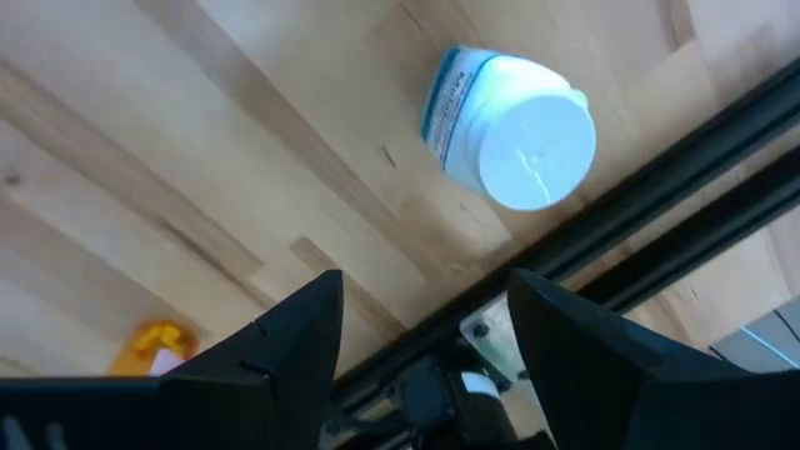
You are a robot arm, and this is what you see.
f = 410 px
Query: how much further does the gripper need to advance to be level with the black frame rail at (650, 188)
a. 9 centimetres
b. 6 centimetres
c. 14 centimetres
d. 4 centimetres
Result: c
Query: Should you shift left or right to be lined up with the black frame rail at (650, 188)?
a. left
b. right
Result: b
